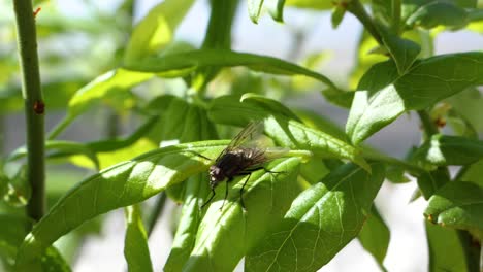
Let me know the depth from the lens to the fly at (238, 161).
12.8cm.
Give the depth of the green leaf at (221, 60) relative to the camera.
14.0cm.
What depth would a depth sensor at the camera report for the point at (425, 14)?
13.7cm.
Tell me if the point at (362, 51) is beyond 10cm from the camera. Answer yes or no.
Yes.
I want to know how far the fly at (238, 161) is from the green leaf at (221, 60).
1.7cm.
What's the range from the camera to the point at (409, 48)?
12.6cm.
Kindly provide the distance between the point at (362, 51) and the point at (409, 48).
4.2cm.
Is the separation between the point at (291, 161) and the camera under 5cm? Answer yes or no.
No.
